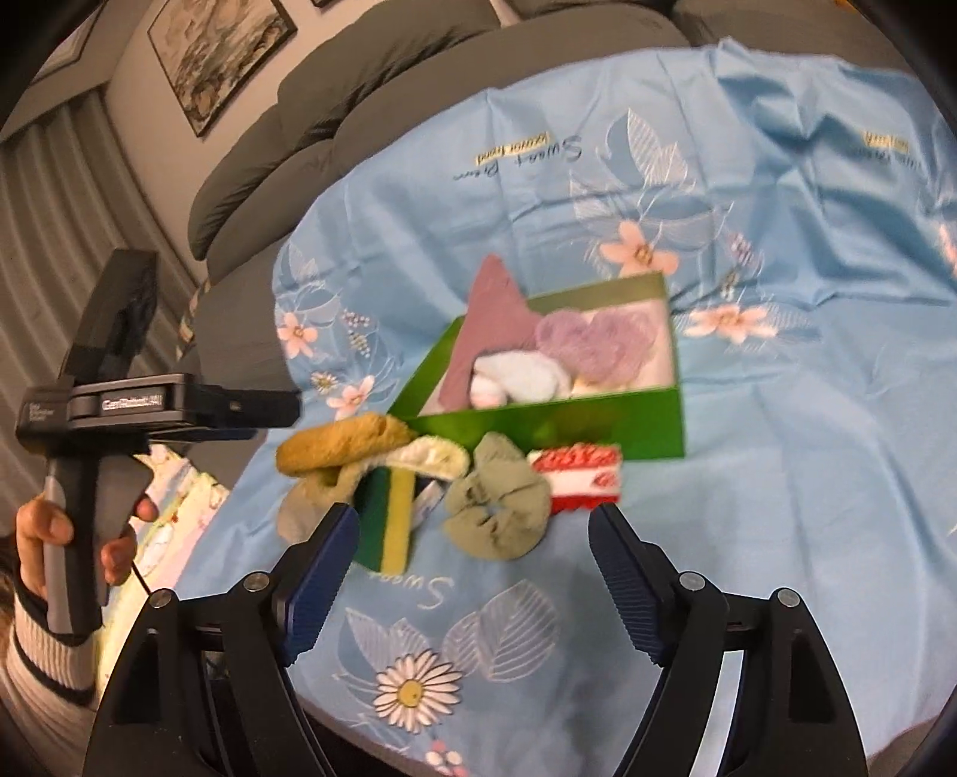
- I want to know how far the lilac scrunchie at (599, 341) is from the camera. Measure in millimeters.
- 299 mm
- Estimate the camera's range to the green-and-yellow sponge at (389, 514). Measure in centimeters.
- 28.1 cm
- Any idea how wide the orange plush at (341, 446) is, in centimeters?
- 3.4 cm
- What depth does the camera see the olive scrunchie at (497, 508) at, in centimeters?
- 27.6 cm
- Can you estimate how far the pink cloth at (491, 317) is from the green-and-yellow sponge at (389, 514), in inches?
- 7.5 in
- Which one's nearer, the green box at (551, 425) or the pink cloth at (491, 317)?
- The green box
